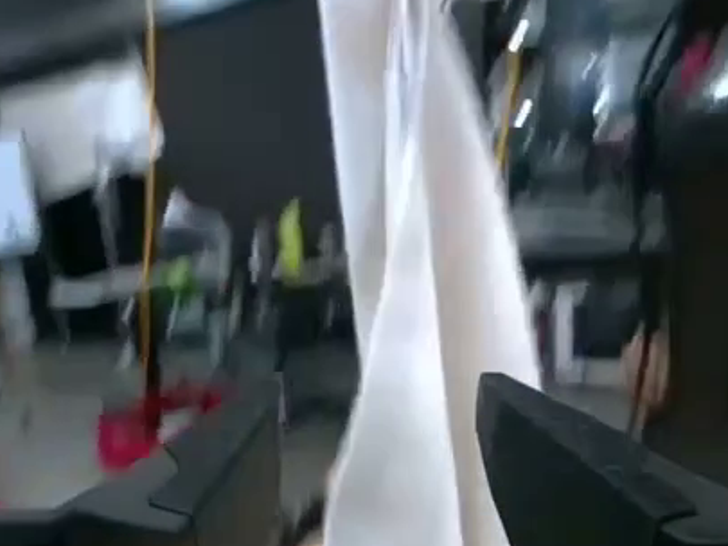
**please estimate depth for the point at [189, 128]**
2.97 m.

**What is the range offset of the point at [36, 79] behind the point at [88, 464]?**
0.98 m.

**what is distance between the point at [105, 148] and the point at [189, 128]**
0.68 m.

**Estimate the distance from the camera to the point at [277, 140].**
2.84 m.

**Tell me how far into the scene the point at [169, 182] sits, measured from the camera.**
3.02 m.

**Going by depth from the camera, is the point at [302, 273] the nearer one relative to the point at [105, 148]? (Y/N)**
Y.

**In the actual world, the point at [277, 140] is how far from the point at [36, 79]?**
1.69 m.

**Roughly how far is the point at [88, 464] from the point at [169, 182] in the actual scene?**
1.47 m.

